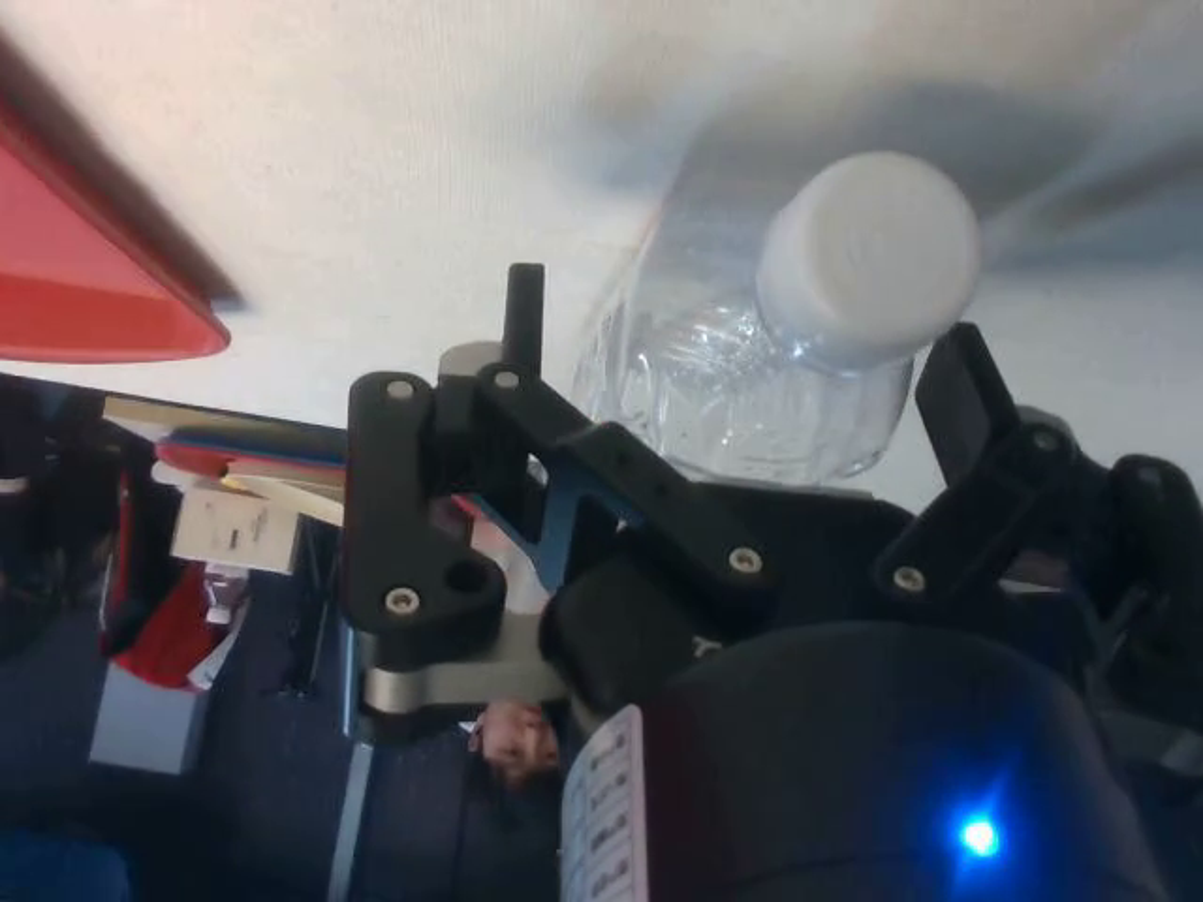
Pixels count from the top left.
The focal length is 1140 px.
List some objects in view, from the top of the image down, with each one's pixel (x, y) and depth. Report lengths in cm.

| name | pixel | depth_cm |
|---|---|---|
| red tray | [78, 284] | 41.6 |
| book | [155, 421] | 127.6 |
| book | [318, 495] | 127.4 |
| red cloth | [177, 637] | 259.2 |

